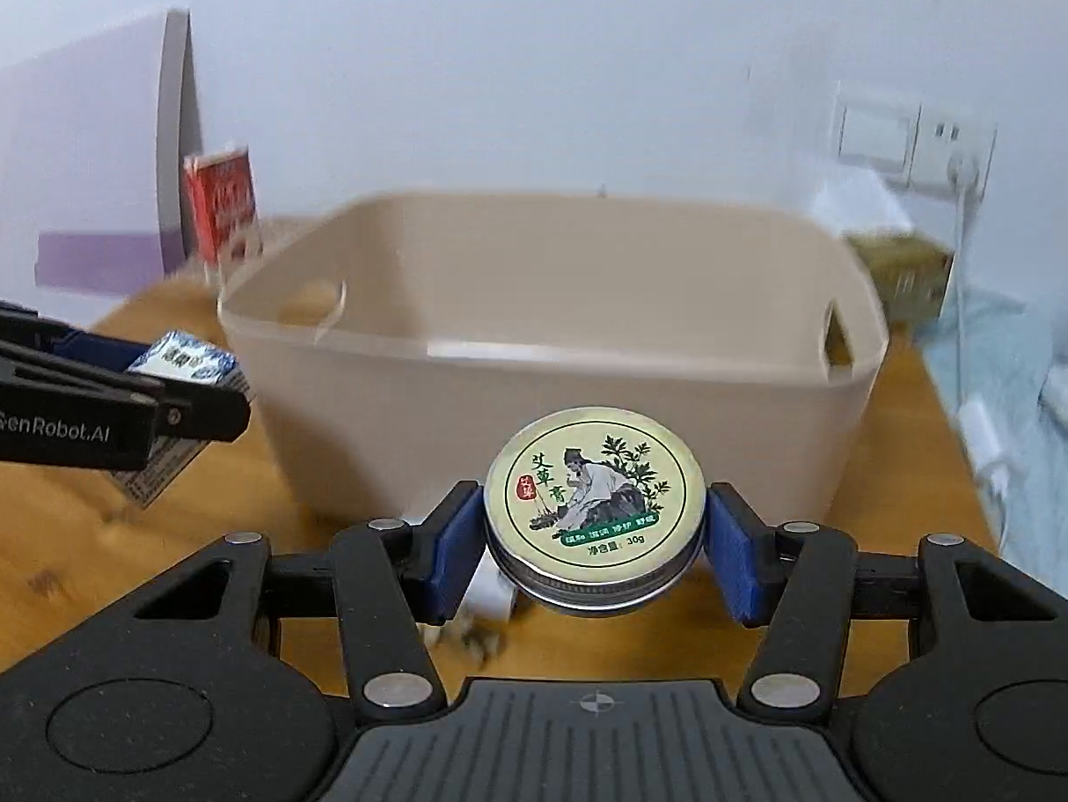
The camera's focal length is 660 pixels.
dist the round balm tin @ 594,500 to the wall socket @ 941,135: 607 millimetres
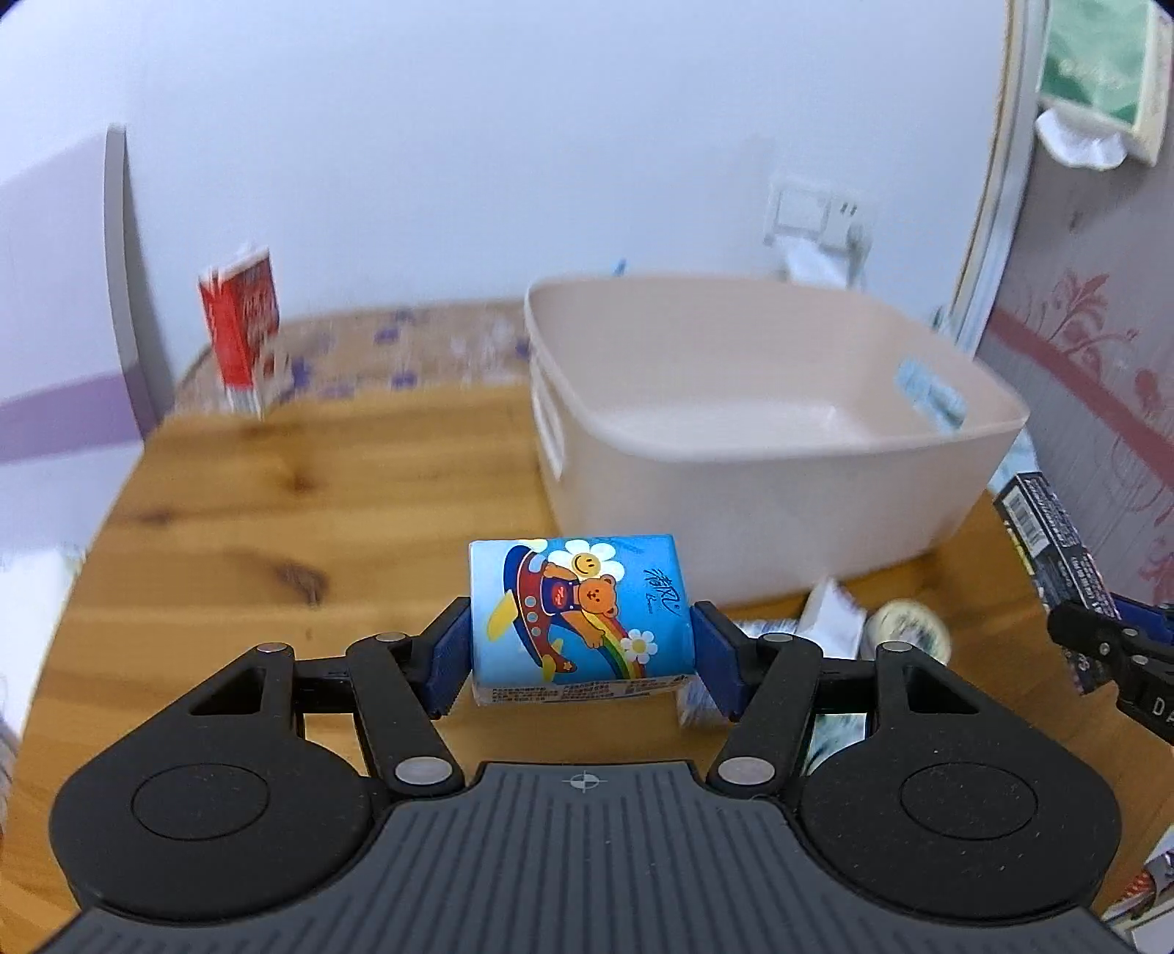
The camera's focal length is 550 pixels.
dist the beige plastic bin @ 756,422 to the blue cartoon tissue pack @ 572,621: 332 millimetres
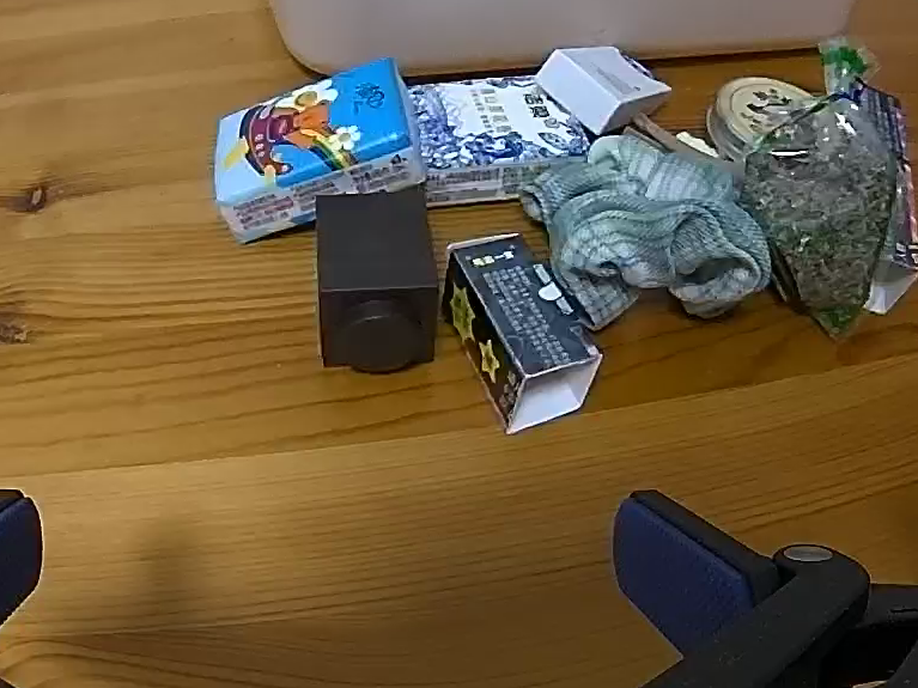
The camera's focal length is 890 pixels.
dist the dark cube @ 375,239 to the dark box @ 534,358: 55 millimetres
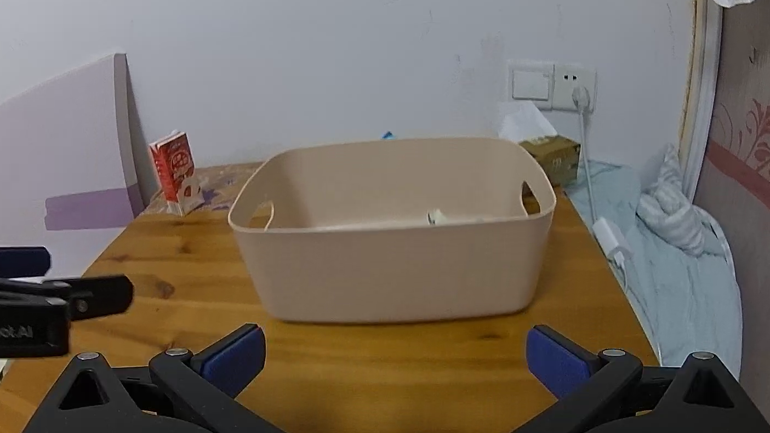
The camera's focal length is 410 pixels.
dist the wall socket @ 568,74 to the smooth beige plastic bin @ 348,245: 577 millimetres
